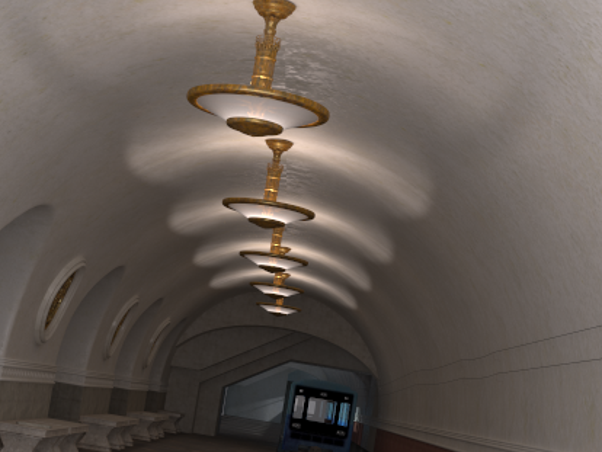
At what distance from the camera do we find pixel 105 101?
11108mm

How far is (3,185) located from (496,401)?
6.35 meters

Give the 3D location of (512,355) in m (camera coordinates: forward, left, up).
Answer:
(13.47, -2.15, -1.33)

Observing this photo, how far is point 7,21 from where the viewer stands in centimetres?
832

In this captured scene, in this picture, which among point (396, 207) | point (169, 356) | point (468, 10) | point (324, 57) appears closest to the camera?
point (468, 10)

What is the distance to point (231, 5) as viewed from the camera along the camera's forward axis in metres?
9.25

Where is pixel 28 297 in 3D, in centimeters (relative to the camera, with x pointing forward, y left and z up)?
(1463, 314, -82)

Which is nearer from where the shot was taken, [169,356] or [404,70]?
[404,70]

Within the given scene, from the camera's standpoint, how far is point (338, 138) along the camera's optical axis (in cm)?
1315

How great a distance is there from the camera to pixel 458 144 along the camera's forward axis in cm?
1080

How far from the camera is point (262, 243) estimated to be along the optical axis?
23.1 m

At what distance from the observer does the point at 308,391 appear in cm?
4175

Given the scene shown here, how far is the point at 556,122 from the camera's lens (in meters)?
8.46

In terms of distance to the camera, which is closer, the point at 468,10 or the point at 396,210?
the point at 468,10

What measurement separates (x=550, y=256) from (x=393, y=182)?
359 cm

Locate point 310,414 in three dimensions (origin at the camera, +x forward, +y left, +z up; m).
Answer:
(41.68, -0.29, -6.10)

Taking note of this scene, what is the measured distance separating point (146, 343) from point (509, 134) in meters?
18.3

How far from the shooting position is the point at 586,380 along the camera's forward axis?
33.9 ft

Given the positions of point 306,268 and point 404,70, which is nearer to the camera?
point 404,70

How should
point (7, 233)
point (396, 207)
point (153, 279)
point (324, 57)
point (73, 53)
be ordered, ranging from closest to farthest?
point (73, 53)
point (324, 57)
point (7, 233)
point (396, 207)
point (153, 279)

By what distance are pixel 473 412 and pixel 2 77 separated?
9.17 m

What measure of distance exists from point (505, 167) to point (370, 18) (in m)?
1.92

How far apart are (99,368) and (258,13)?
1317 cm
